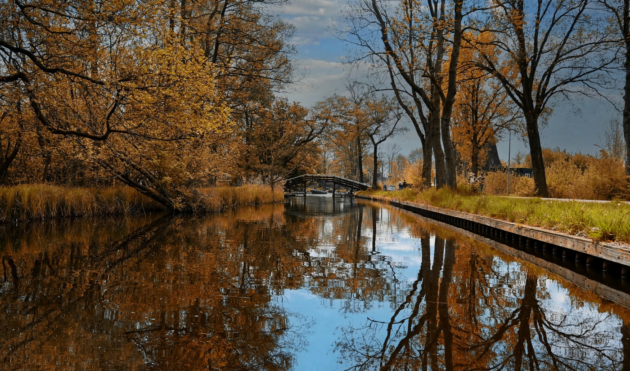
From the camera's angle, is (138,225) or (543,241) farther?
(138,225)

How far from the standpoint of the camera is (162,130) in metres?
12.1

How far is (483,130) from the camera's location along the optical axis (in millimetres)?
25375

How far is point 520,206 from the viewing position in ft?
31.3

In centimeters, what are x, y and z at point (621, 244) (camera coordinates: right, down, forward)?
(411, 80, 533)

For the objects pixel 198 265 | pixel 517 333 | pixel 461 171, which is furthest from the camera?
pixel 461 171

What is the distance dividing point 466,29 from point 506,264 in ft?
34.7

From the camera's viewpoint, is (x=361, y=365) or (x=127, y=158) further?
(x=127, y=158)

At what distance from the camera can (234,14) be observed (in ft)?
55.2

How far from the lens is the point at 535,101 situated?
1742 cm

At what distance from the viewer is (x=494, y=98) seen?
2453 cm

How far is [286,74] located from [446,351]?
18.9 meters

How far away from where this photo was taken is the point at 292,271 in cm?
568

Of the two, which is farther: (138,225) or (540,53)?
(540,53)

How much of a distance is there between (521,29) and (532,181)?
6389mm

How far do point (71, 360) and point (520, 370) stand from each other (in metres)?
3.10

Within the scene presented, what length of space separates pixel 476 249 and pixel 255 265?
14.8ft

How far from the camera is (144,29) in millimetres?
9094

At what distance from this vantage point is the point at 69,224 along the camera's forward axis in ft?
35.7

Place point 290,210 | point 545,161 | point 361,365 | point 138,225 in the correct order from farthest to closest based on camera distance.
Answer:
point 545,161
point 290,210
point 138,225
point 361,365

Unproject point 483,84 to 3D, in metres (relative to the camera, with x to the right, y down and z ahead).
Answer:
(10.42, -6.25, 24.53)

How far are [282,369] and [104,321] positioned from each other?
5.78ft

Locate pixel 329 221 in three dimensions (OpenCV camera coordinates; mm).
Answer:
(513, 1264, 13961)
